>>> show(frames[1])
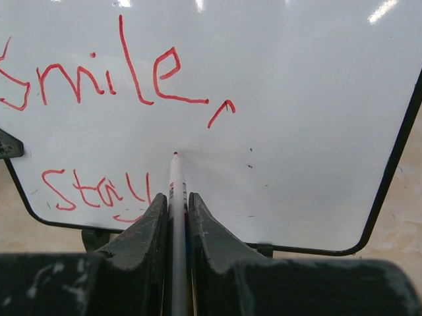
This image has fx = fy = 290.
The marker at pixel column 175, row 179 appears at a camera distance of 0.166 m.
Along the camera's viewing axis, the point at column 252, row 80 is 0.174 m out.
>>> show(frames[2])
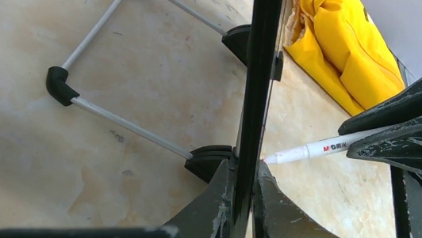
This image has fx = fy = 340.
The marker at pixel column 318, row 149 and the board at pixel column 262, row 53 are 0.146 m apart.
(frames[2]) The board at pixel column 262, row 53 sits 0.080 m from the camera.
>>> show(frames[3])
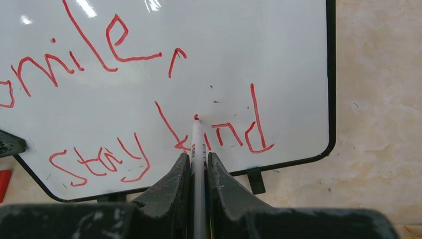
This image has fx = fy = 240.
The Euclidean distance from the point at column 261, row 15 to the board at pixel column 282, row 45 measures 0.026 m.
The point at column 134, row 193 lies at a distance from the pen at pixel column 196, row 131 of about 0.139 m.
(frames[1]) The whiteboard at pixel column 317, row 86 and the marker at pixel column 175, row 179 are 0.099 m apart.
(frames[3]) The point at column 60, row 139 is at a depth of 0.218 m.
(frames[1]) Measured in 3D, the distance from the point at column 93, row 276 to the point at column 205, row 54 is 0.156 m.
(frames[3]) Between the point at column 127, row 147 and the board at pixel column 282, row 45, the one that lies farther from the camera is the point at column 127, row 147.
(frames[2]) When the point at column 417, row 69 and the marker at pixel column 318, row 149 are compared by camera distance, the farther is the point at column 417, row 69.
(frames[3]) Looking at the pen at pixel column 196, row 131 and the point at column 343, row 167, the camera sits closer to the pen at pixel column 196, row 131.
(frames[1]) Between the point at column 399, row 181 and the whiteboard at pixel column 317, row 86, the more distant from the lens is the point at column 399, row 181.
